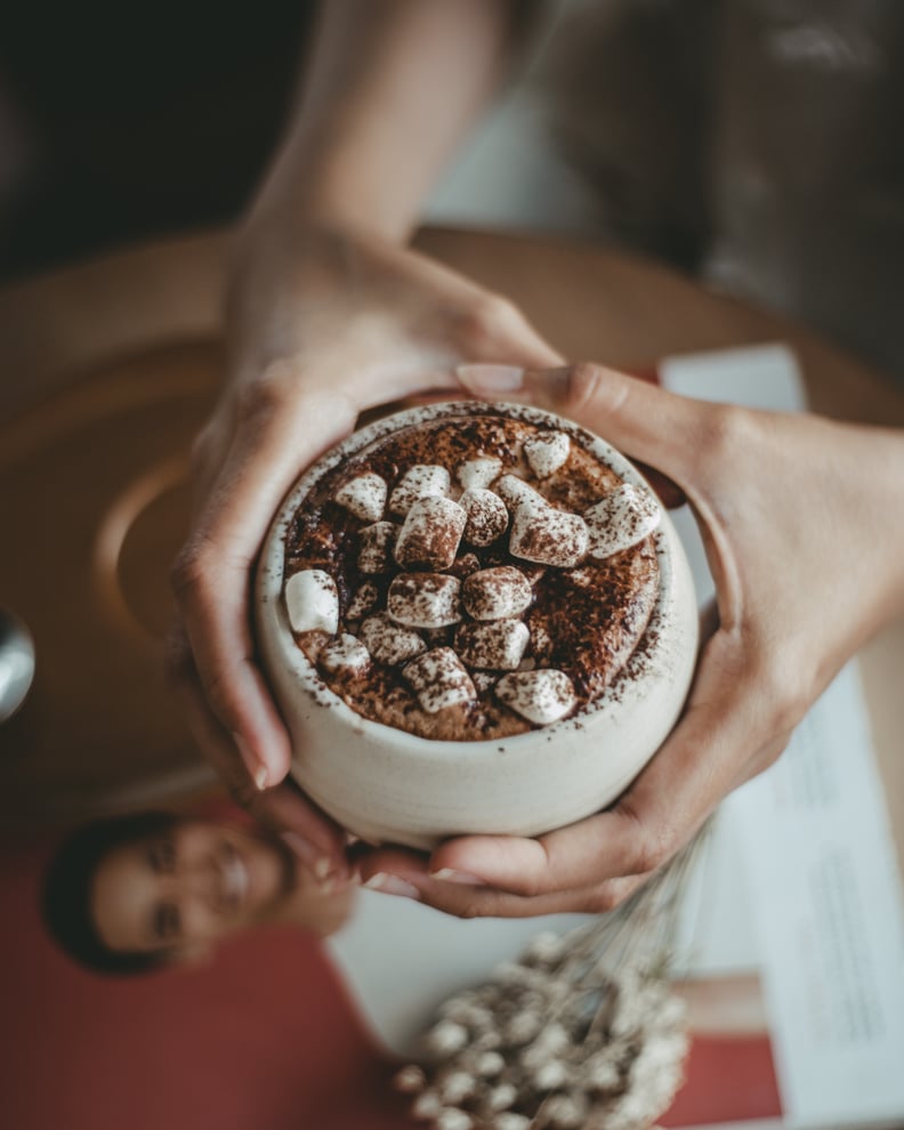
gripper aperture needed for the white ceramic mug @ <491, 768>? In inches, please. Approx. 3.9 in
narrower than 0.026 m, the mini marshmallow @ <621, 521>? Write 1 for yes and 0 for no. 1
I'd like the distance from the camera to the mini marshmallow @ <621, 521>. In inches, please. Approx. 14.0 in
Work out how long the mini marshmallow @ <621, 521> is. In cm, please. Approx. 1.9 cm
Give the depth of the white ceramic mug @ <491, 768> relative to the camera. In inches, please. Approx. 13.3 in
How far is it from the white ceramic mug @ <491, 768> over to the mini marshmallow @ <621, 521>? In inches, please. Approx. 2.6 in
